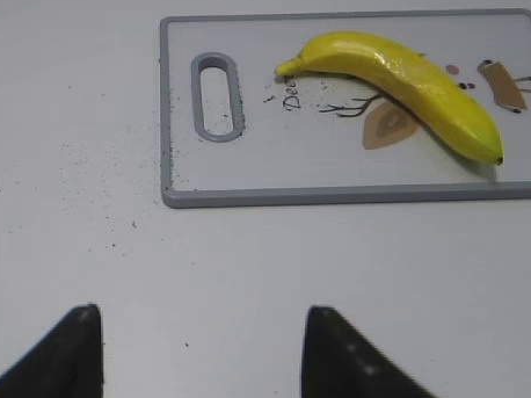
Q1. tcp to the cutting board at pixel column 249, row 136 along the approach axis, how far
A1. Approx. 33.7 cm

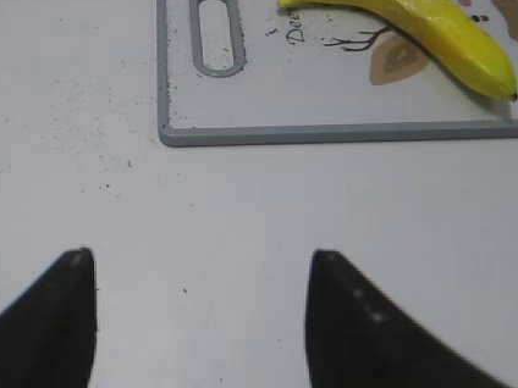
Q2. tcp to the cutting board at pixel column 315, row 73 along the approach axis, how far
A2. Approx. 33.4 cm

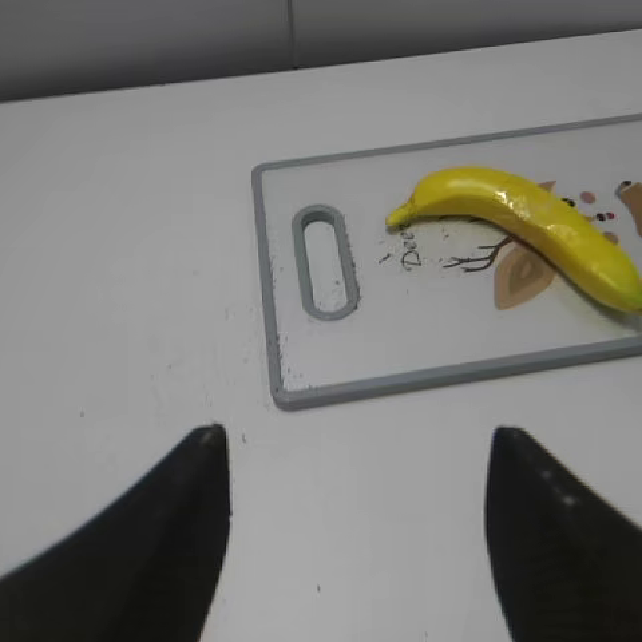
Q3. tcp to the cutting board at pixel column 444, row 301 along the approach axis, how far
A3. Approx. 32.0 cm

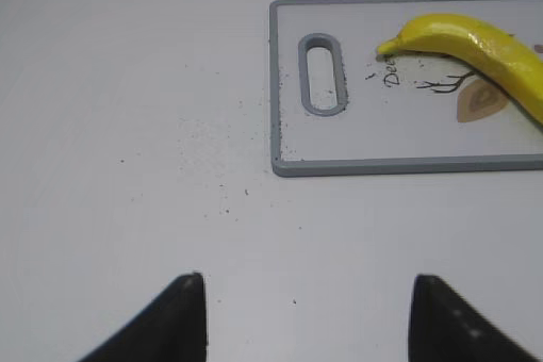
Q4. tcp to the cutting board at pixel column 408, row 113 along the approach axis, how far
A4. Approx. 33.4 cm

